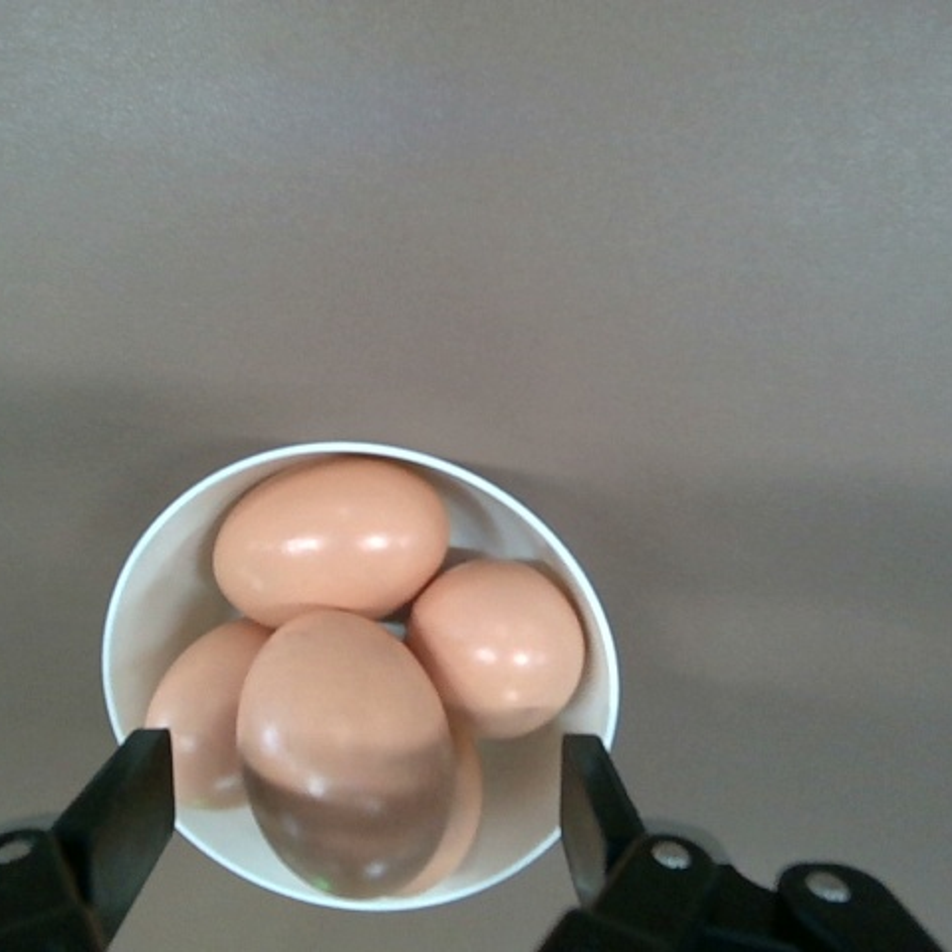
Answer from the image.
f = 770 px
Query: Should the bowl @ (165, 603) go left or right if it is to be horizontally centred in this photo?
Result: right
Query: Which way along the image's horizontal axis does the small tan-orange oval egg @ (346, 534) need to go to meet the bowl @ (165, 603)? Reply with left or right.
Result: left
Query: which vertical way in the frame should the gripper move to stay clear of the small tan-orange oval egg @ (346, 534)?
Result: down
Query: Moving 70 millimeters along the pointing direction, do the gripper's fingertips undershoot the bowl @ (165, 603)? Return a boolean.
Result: false
